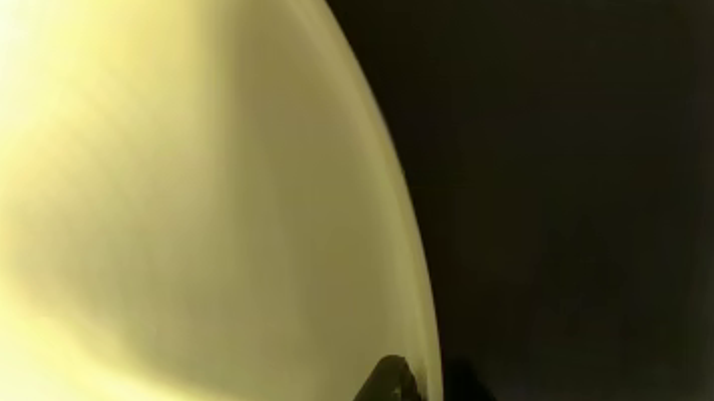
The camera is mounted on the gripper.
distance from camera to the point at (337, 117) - 97 mm.
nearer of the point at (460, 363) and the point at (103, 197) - The point at (460, 363).
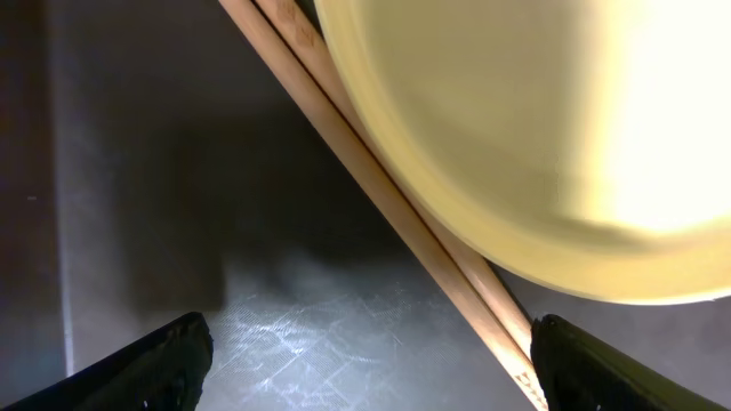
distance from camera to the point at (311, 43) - 97 mm.
